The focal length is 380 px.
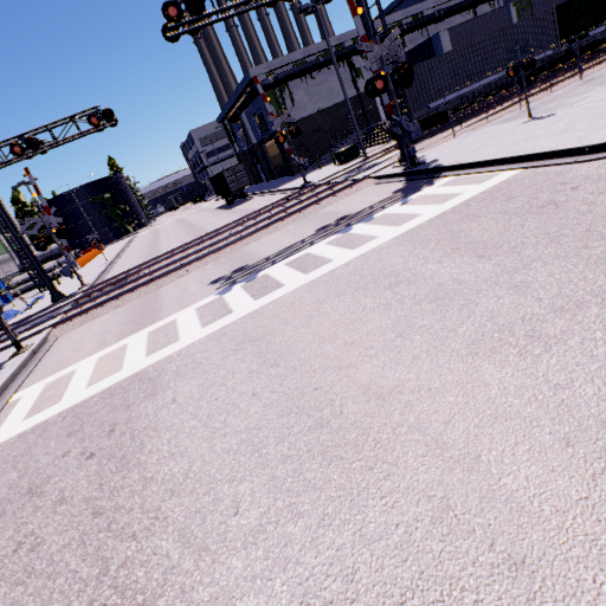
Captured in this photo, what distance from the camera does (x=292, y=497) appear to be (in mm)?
3665

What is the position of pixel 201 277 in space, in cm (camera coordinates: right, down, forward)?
(-375, -97, 1368)

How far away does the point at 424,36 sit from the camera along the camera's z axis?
40.3 metres

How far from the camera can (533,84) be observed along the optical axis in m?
25.7

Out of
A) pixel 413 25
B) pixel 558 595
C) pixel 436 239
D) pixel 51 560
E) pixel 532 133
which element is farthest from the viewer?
pixel 413 25

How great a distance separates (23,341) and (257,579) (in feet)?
51.8

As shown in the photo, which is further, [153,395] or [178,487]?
[153,395]

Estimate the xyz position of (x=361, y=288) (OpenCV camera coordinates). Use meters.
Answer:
(1.10, -0.31, 7.37)

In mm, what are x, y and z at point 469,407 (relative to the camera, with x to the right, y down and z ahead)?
(1603, 1006, 3853)

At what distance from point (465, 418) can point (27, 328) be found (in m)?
18.7

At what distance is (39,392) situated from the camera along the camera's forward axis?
9.13 m

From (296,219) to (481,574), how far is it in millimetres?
15082

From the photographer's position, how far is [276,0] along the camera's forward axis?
1387 cm

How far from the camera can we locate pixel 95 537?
413 centimetres

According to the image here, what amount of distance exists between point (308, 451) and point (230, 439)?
1169mm

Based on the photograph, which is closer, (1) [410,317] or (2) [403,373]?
(2) [403,373]

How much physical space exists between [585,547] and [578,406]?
49.0 inches

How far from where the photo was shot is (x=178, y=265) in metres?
16.0

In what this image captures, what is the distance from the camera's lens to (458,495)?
3.13 m

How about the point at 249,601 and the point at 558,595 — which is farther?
the point at 249,601

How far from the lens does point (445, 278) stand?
6.42 m

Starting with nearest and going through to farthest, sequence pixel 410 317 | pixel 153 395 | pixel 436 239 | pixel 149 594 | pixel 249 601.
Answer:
1. pixel 249 601
2. pixel 149 594
3. pixel 410 317
4. pixel 153 395
5. pixel 436 239

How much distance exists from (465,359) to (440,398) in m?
0.68
